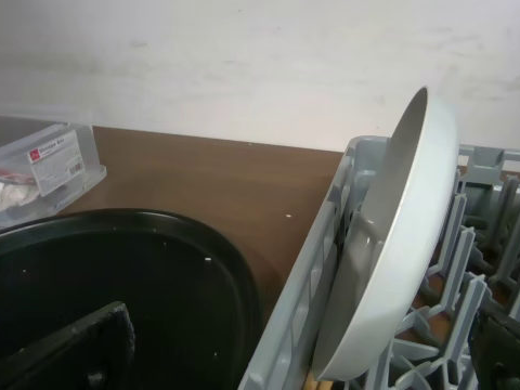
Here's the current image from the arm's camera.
### Along the approach direction, how far is the plate at (399, 220) past the fingertips? [centimeters] Use a full sentence.
In the gripper's forward direction, the gap from the tips to the plate at (399, 220) measures 5.4 cm.

### how much left or right till im lined up with the plate at (399, 220)
[centimeters] Use a full sentence.
The arm's lateral step to align the jaws with the plate at (399, 220) is 4.2 cm right.

